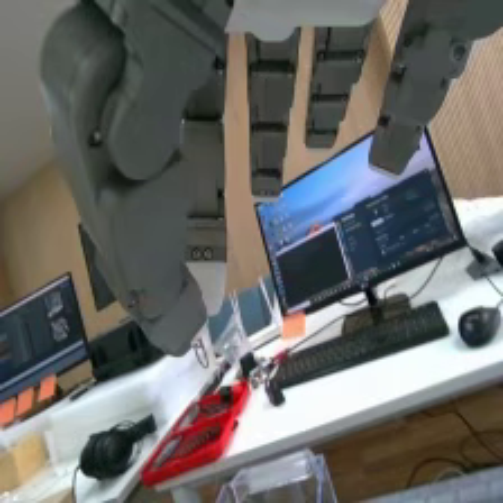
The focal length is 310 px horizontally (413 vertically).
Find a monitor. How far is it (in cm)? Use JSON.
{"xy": [344, 227], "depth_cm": 92.9}
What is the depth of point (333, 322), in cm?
105.3
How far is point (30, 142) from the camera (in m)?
3.550
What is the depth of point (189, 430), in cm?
77.0
